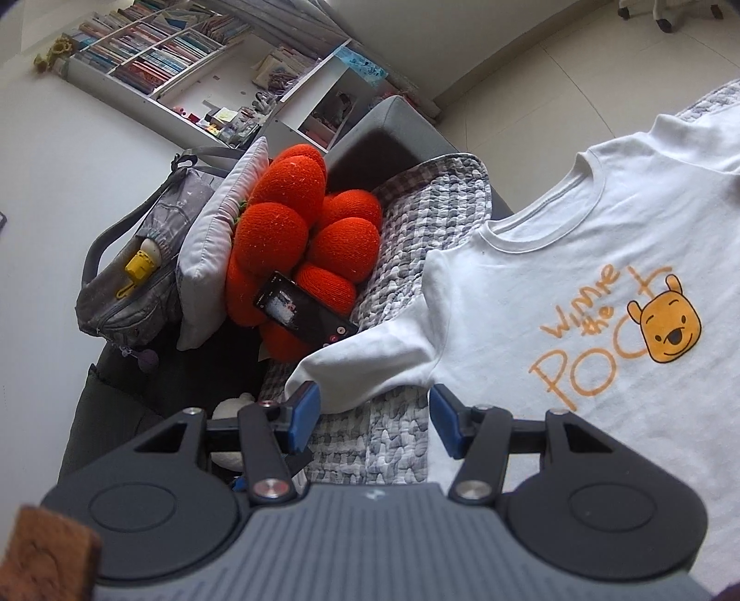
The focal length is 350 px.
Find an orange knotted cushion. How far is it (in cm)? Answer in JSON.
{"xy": [348, 245], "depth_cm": 55.3}
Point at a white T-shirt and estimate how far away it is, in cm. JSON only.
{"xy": [597, 303], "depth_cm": 22.3}
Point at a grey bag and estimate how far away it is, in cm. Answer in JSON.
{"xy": [129, 320], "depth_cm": 56.0}
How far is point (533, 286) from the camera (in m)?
0.283
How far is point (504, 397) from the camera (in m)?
0.256
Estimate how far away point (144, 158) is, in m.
1.020
